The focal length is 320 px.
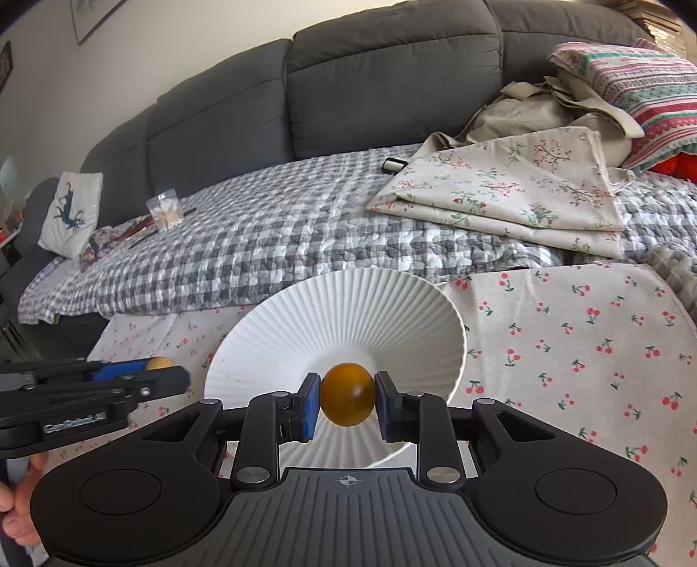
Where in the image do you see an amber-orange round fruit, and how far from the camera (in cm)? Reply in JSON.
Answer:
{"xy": [349, 395], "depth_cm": 12.8}

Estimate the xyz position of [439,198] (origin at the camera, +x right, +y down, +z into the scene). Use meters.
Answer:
(0.101, -0.115, 0.343)

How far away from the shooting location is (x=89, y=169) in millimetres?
1016

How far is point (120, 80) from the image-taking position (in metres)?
0.93

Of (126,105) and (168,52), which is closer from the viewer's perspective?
(168,52)

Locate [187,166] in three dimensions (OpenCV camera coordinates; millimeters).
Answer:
(-529, -437, 899)

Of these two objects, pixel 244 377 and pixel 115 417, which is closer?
pixel 115 417

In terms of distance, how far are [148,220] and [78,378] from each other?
0.92 metres

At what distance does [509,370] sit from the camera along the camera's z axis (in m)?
0.23

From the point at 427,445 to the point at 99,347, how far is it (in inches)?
22.95

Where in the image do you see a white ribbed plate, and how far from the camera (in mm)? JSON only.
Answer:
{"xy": [349, 305], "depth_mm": 315}

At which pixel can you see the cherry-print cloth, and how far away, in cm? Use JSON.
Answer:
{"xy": [588, 349], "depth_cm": 20.9}

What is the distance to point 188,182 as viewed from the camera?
91.5 cm

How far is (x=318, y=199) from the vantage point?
0.48m

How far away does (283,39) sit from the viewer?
2.608 ft

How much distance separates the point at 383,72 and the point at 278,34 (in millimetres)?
514

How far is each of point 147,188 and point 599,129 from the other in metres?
1.31

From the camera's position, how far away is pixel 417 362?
242 millimetres

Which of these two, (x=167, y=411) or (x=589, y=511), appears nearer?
(x=589, y=511)

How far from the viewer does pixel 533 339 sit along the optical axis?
24.3 centimetres
